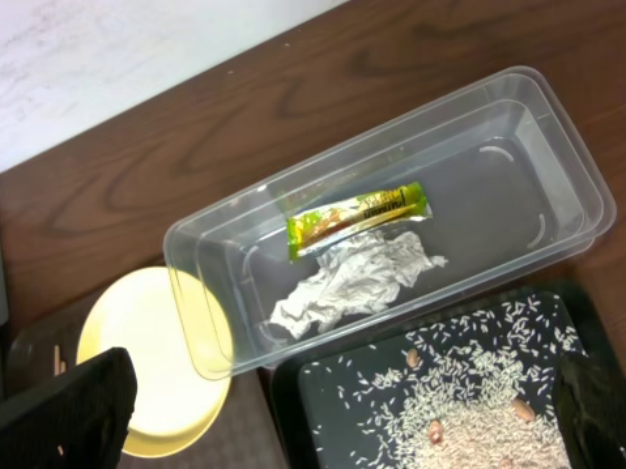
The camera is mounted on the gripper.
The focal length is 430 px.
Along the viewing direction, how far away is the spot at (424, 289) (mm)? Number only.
367
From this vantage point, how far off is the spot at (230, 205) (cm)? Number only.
36.4
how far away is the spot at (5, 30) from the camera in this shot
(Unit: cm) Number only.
39.6
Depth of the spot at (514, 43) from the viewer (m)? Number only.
0.394
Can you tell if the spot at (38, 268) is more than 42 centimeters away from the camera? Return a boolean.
True
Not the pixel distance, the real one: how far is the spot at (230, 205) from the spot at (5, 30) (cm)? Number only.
26.4
